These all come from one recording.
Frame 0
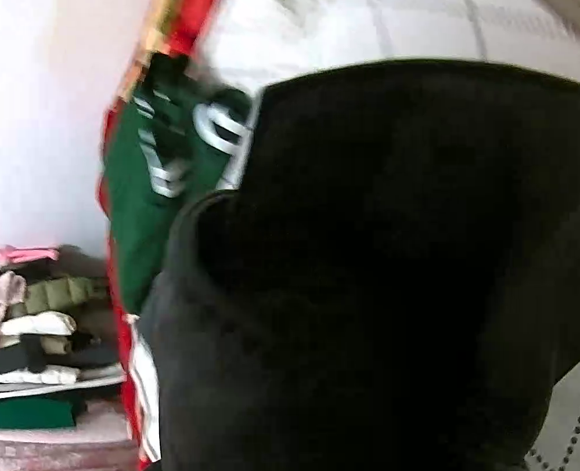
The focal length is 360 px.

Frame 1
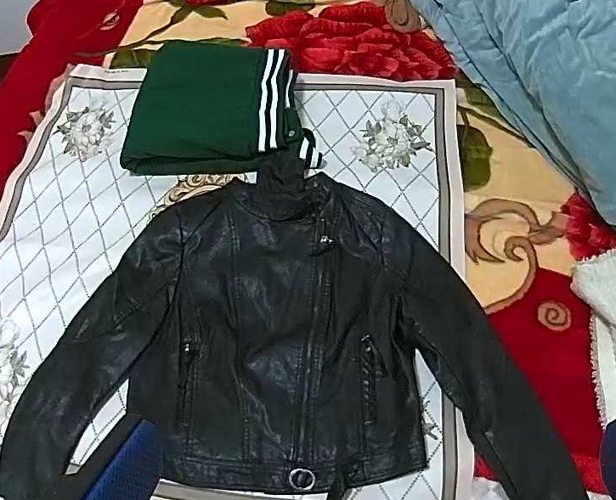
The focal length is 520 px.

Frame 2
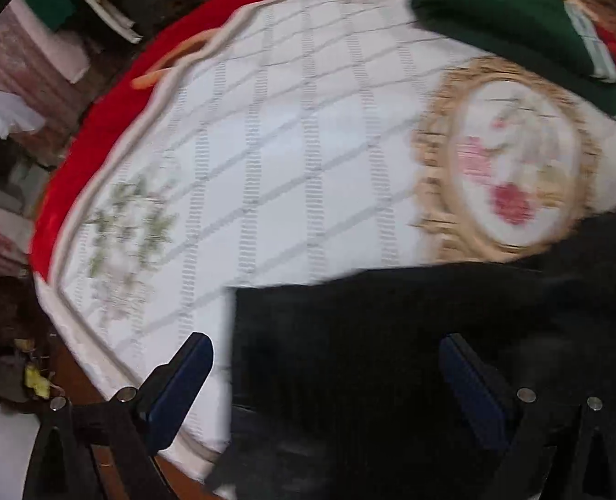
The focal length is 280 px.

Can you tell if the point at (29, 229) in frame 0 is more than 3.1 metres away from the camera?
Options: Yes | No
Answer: No
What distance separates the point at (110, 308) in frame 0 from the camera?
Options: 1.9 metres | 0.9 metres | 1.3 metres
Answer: 1.9 metres
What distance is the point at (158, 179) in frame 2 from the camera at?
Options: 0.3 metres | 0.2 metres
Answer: 0.3 metres
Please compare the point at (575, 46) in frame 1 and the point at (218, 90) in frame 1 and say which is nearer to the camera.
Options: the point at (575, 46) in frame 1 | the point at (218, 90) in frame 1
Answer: the point at (575, 46) in frame 1
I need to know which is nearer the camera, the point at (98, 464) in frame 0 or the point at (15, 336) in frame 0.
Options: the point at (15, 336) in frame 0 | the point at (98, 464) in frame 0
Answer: the point at (15, 336) in frame 0
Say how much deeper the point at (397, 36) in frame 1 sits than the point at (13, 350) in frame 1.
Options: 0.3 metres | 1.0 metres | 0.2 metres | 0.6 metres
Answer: 0.3 metres
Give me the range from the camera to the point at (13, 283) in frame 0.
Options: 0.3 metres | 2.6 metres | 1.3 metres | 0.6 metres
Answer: 1.3 metres
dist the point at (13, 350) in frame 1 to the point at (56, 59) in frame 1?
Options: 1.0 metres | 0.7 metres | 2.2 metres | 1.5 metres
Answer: 0.7 metres
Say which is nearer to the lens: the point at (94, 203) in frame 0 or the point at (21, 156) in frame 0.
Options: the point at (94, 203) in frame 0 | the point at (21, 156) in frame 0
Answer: the point at (21, 156) in frame 0
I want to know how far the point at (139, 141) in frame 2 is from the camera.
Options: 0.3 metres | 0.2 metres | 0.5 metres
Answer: 0.3 metres
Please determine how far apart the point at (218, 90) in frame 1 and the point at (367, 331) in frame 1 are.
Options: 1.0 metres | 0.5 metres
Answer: 0.5 metres
